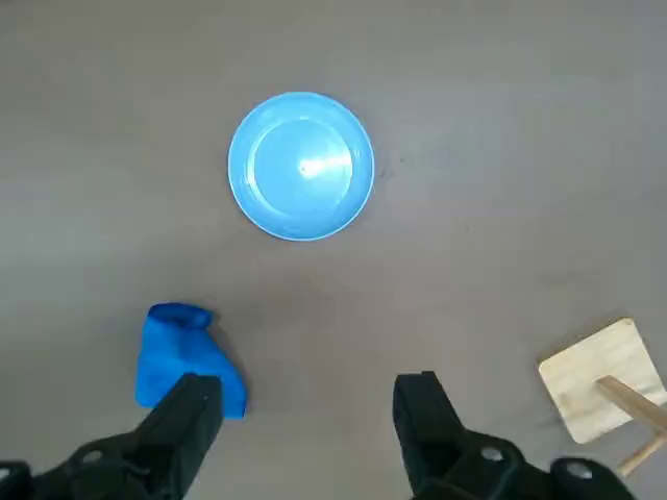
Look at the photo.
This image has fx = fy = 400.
What distance is pixel (336, 375) from the camera at, in centimetres? Number only.
Answer:
62.0
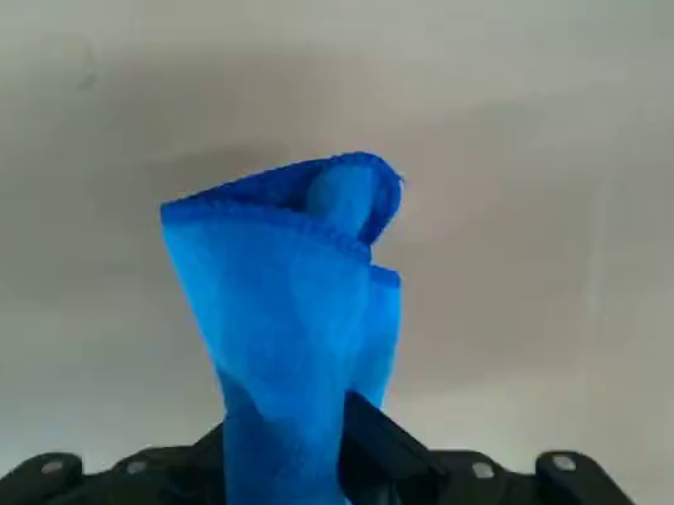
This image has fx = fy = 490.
What distance is pixel (567, 221) from the camera at, in centimetres? Number only.
Answer:
27.7
